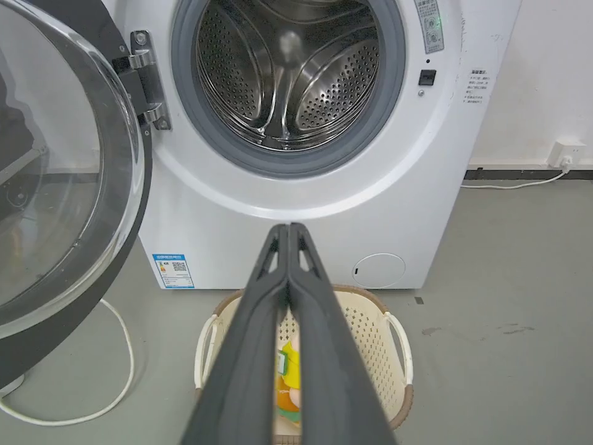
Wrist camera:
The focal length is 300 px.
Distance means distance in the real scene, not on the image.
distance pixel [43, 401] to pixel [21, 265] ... 41.4 centimeters
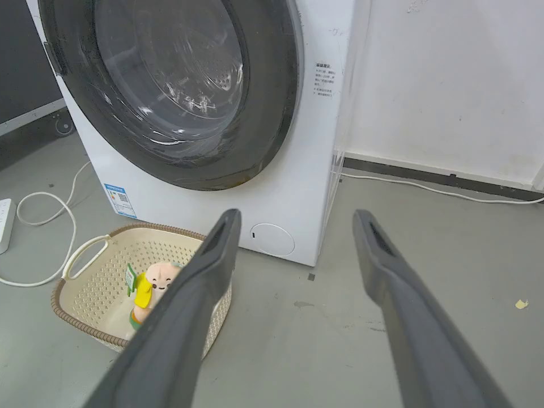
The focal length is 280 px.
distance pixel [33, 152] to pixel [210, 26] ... 119.3 centimeters
